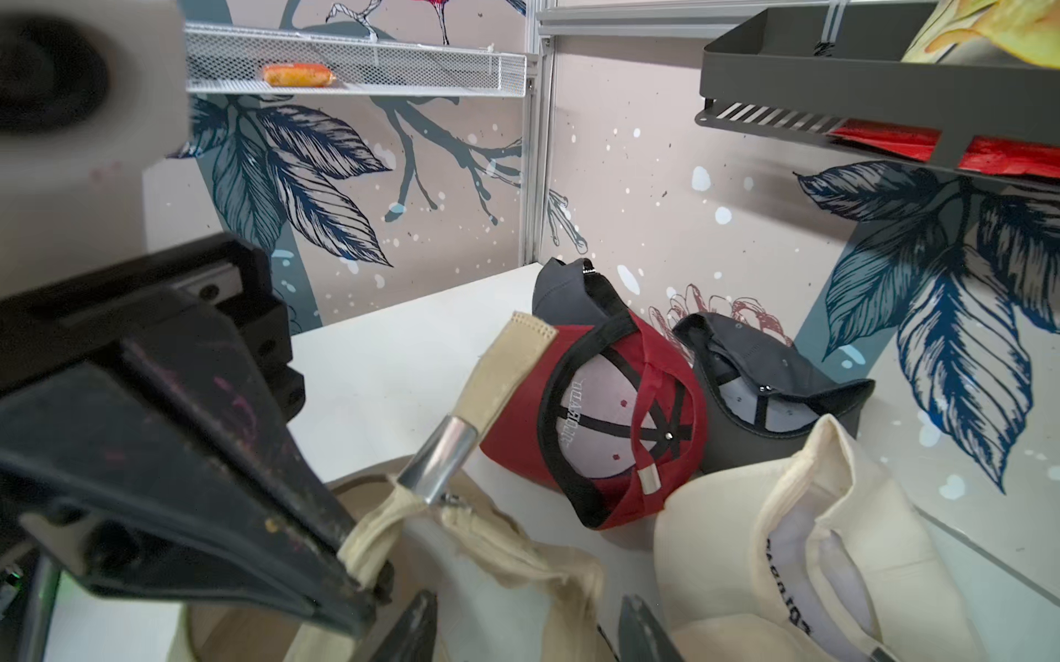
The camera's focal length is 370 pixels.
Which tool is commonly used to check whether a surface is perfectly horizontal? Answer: A spirit level is commonly used for that purpose.
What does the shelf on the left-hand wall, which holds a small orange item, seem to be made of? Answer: It seems to be made of white-coated metal mesh.
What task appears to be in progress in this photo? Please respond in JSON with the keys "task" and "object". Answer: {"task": "handling the adjustable strap of a cap with a gripper", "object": "beige cap"}
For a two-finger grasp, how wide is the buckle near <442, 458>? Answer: 0.011 metres
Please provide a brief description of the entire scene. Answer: Several caps in beige, red and dark grey rest on a white surface, and a dark gripper is positioned at the strap of a beige one in the foreground. The walls behind are decorated with large blue leaves, branches and pale speckles. A white mesh shelf and a dark rack are mounted above, each holding a few items.
